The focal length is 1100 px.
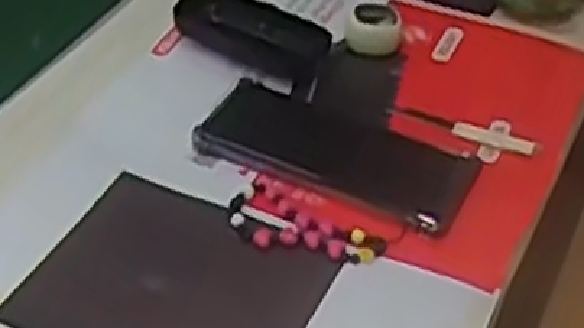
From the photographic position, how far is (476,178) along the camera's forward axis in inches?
27.60

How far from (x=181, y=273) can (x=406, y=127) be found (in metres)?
0.186

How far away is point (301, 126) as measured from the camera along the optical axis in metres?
0.729

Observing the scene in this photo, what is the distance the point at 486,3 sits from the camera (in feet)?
2.838

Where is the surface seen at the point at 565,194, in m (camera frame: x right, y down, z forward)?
(0.215, 0.024, 0.880)

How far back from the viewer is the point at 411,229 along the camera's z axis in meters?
0.639

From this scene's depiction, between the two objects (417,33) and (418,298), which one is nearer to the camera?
(418,298)

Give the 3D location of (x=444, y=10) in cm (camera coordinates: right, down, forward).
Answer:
(11.4, -11.5, 83.4)

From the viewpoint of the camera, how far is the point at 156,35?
0.772 m

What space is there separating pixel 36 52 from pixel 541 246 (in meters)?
0.438

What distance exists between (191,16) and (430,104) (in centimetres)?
17.7

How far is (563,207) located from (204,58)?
0.326 metres

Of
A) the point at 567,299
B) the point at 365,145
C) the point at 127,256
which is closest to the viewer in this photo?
the point at 127,256

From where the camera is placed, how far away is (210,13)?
0.770 meters

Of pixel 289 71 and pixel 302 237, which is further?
pixel 289 71

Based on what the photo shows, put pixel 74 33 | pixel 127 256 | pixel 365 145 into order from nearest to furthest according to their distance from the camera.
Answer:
pixel 127 256
pixel 365 145
pixel 74 33

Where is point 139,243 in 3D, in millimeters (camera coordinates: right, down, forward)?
(-83, 44, 595)

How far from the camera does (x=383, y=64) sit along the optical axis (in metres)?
0.764

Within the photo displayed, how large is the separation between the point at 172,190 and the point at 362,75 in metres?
0.174

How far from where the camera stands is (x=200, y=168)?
0.670 m

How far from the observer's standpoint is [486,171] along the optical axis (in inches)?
27.40

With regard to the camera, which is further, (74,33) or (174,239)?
(74,33)
